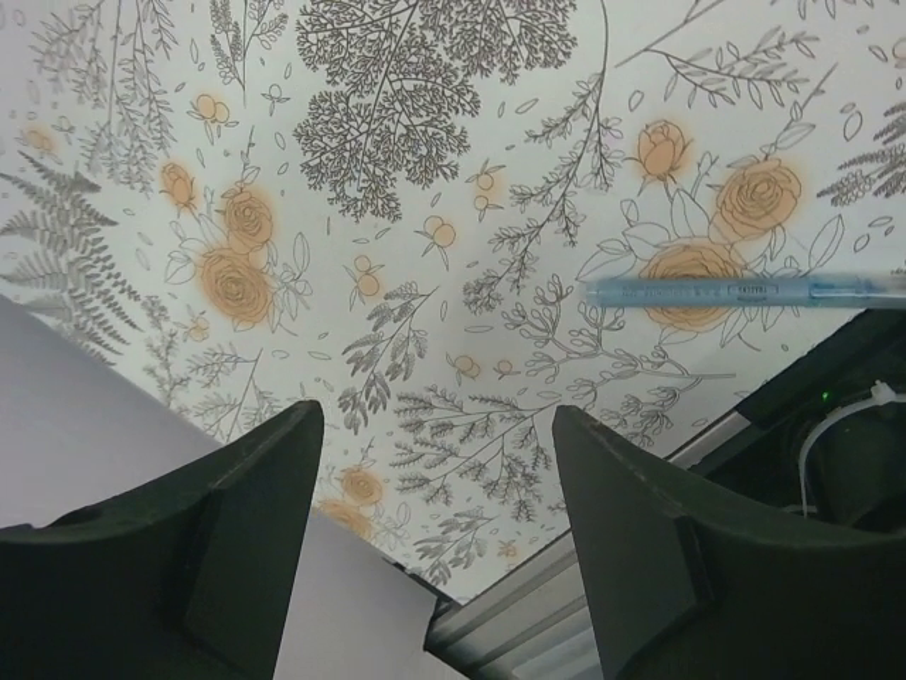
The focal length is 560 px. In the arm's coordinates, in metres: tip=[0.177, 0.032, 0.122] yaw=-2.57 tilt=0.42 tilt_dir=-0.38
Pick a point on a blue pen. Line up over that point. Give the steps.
Blue pen: at (810, 291)
Going straight down, the gripper lands at: (504, 260)
Offset right in the picture ≈ 0.116 m
Offset up in the picture ≈ 0.006 m (measured parallel to the ground, though from here the point appears below the landing spot)
Picture right, in the arm's axes = (cos(yaw), sin(yaw)) = (cos(-2.57), sin(-2.57)) = (-0.841, -0.541)
Picture up, in the arm's axes = (-sin(yaw), cos(yaw)) = (0.541, -0.841)
Move = offset right × picture right + offset up × picture up = 0.116 × (-0.841, -0.541) + 0.006 × (0.541, -0.841) = (-0.094, -0.068) m
Goal = tip + move = (0.177, 0.032) + (-0.094, -0.068) = (0.083, -0.036) m
Length of the move = √((-0.094)² + (-0.068)²) = 0.116 m
Lined up before the move (within 0.02 m)? 0.116 ≥ 0.02, so no
